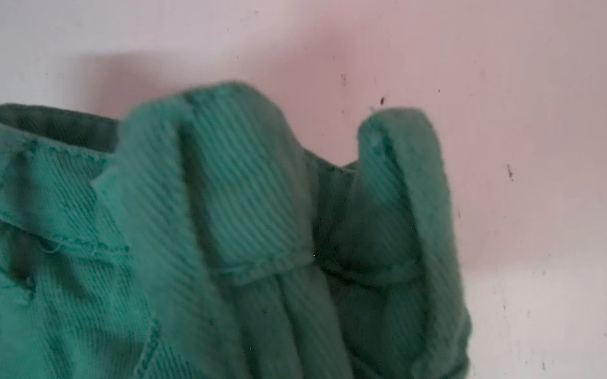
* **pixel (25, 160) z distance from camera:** 12 cm
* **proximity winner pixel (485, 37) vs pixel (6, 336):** pixel (6, 336)
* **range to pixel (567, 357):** 14 cm
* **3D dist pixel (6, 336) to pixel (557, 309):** 23 cm
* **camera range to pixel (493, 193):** 15 cm
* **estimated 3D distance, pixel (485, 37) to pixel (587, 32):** 5 cm
